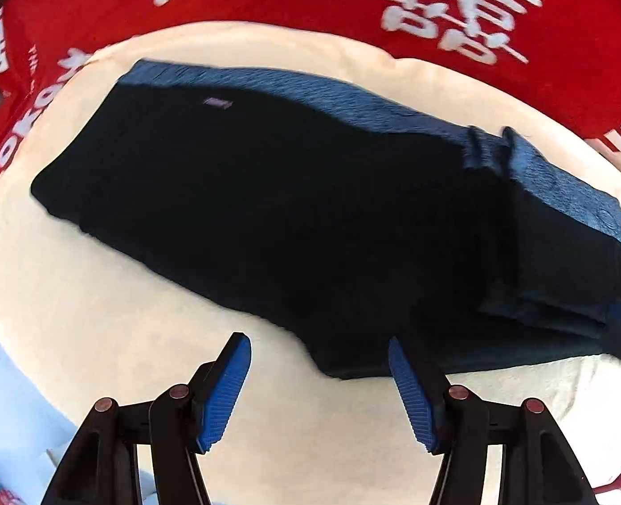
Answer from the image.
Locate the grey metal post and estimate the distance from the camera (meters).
I can't answer that: there isn't a grey metal post in the photo.
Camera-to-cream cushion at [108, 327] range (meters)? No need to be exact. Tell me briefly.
About 0.16 m from the camera.
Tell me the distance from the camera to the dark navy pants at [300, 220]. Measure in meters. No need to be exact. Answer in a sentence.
It's roughly 0.17 m from the lens.
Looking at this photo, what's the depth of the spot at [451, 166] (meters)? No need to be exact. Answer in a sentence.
The camera is 0.17 m from the spot at [451, 166].
